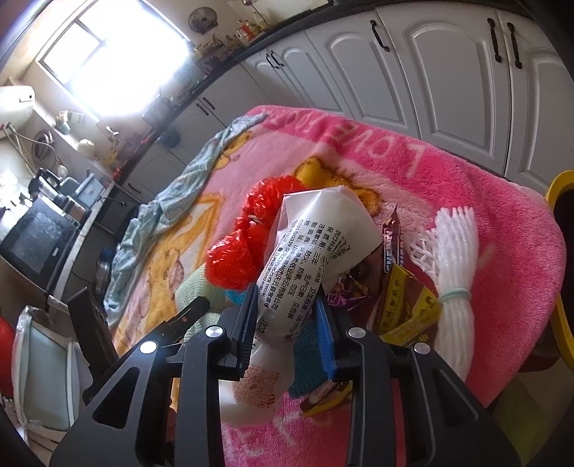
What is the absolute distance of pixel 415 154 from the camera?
0.205 m

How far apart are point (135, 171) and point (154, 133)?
0.309 m

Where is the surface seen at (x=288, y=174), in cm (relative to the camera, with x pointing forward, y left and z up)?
(31.5, -0.5, 9.0)

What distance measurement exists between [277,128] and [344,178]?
24.7 centimetres

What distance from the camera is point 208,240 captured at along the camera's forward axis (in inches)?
13.60

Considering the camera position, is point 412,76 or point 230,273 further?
point 412,76

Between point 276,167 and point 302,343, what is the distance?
0.275m

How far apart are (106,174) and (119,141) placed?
0.308 m

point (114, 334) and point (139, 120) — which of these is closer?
point (114, 334)

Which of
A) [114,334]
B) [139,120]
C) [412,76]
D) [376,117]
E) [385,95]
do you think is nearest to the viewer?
[114,334]

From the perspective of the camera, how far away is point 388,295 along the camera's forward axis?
0.409ft

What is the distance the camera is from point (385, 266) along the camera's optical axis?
16.2 centimetres

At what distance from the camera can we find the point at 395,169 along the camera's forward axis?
0.707 ft

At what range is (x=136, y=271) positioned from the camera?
0.476m

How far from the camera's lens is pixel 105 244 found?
1.238 m

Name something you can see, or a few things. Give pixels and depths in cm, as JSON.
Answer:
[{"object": "purple candy wrapper", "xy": [348, 291], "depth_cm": 15.5}, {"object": "white printed plastic wrapper", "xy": [319, 234], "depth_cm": 11.7}, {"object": "red plastic bag", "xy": [251, 230], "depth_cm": 16.6}]

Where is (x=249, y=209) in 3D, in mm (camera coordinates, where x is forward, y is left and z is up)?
(179, 29, 22)

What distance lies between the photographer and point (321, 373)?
0.129 metres
